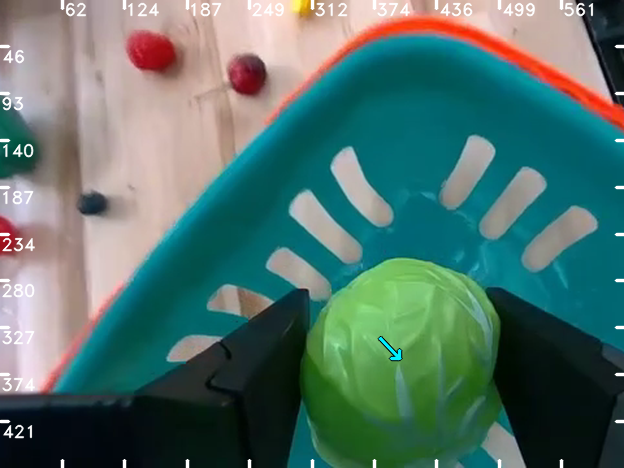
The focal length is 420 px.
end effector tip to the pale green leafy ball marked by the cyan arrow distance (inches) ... 1.3
